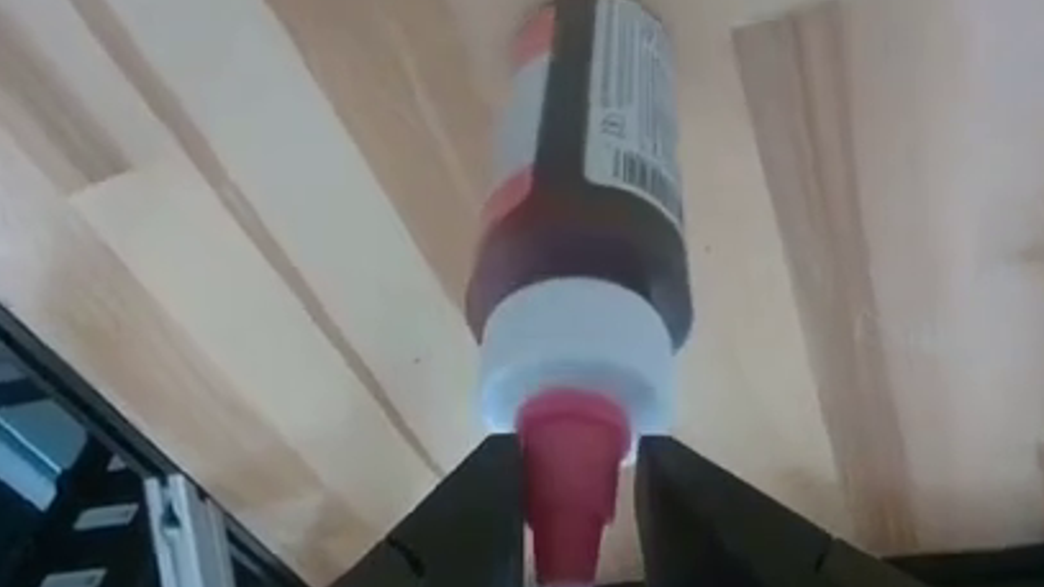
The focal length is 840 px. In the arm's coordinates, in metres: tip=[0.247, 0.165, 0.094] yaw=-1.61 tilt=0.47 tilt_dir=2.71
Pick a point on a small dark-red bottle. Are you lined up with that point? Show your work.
Small dark-red bottle: pixel (573, 162)
Going straight down, the gripper lands at: (579, 462)
Error right in the picture: about -0.007 m
Error up in the picture: about 0.018 m
Picture right, in the arm's axes = (cos(yaw), sin(yaw)) = (cos(-1.61), sin(-1.61)) = (-0.039, -0.999)
Picture up, in the arm's axes = (-sin(yaw), cos(yaw)) = (0.999, -0.039)
Move = error right * picture right + error up * picture up = -0.007 * (-0.039, -0.999) + 0.018 * (0.999, -0.039) = (0.018, 0.006) m
Goal = tip + move = (0.247, 0.165) + (0.018, 0.006) = (0.265, 0.171) m
Distance to move = sqrt(0.018^2 + 0.006^2) = 0.019 m
Lined up (within 0.02 m)? 0.019 < 0.02, so yes
